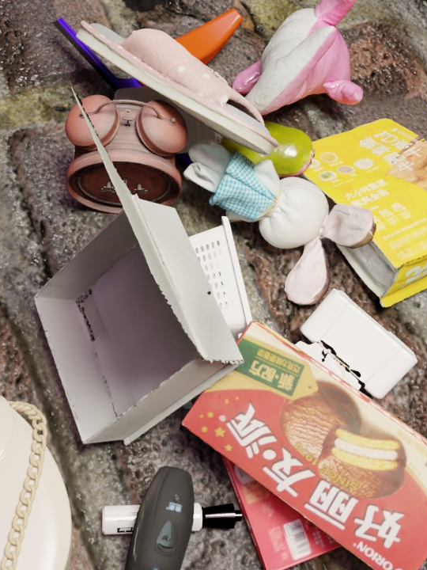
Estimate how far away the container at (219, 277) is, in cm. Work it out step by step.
Endpoints: (193, 234), (238, 338)
True size ≈ 11.5 cm
Size in the image = sqrt((238 - 193)^2 + (338 - 234)^2) = 113 px
Focal length ≈ 730 px
Depth = focal length * true size / size in the image = 730 * 11.5 / 113 = 74.3 cm
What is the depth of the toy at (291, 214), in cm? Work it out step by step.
Endpoints: (189, 149), (368, 241)
True size ≈ 21.7 cm
Size in the image = sqrt((368 - 189)^2 + (241 - 149)^2) = 201 px
Depth = focal length * true size / size in the image = 730 * 21.7 / 201 = 78.8 cm
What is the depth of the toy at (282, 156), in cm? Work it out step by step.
Endpoints: (222, 138), (299, 175)
True size ≈ 9.7 cm
Size in the image = sqrt((299 - 222)^2 + (175 - 138)^2) = 85 px
Depth = focal length * true size / size in the image = 730 * 9.7 / 85 = 83.3 cm
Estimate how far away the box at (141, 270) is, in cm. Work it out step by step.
Endpoints: (76, 97), (182, 404)
True size ≈ 25.3 cm
Size in the image = sqrt((182 - 76)^2 + (404 - 97)^2) = 325 px
Depth = focal length * true size / size in the image = 730 * 25.3 / 325 = 56.8 cm
